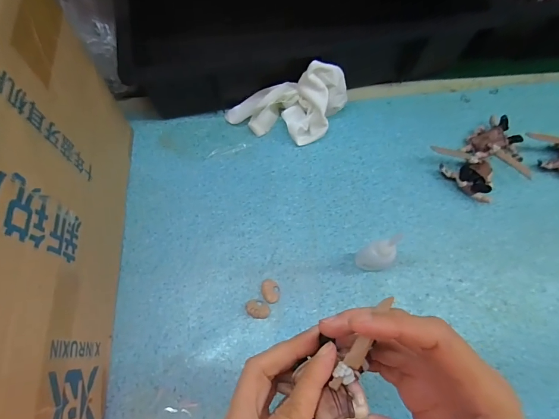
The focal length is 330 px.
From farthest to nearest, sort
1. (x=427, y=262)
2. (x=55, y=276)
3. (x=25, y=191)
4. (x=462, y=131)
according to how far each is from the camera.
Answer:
(x=462, y=131)
(x=427, y=262)
(x=55, y=276)
(x=25, y=191)

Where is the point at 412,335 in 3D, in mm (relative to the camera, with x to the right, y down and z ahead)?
(62, 59, 161)

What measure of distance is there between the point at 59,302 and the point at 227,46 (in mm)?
497

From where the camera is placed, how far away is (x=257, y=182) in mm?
406

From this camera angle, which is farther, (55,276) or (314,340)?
(55,276)

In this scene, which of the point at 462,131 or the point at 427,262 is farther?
the point at 462,131

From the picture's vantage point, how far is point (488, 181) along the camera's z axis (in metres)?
0.402

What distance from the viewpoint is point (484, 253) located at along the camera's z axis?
1.247 feet

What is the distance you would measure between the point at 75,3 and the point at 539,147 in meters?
0.609

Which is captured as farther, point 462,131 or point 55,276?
point 462,131

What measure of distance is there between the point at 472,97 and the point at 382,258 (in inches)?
11.28

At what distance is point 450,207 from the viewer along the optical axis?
0.405 metres

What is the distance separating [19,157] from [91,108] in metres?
0.126

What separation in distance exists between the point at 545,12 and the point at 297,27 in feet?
1.119

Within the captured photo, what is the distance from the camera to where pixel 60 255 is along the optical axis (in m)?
0.243

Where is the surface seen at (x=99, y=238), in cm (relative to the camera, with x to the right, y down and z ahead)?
(-17.6, 2.8, 31.8)

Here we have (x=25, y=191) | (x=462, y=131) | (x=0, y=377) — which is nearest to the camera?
(x=0, y=377)

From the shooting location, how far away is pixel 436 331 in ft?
0.526

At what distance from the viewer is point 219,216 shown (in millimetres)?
390

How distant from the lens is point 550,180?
418 mm

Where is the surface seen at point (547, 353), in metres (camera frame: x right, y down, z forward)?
(0.268, 0.145, 0.352)

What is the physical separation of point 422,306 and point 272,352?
0.230 metres

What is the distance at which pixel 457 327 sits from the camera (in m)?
0.360
